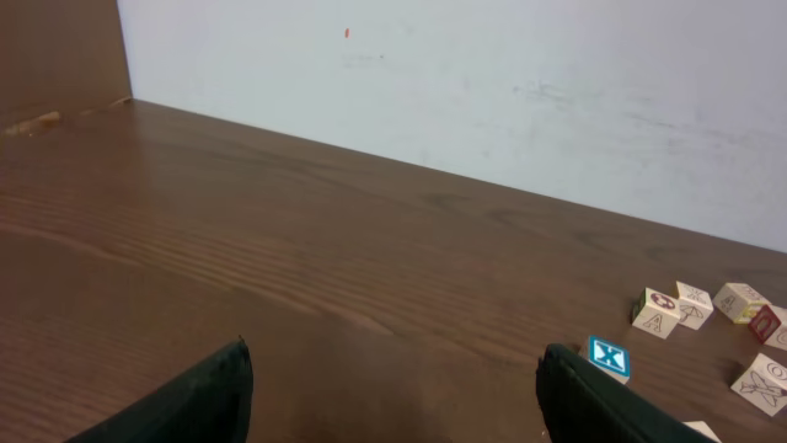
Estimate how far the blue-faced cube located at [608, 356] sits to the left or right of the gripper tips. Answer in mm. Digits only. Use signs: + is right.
160
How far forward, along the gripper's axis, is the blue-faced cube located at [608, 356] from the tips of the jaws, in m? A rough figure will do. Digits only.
0.15
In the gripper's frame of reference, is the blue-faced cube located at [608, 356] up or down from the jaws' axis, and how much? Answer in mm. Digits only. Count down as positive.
150
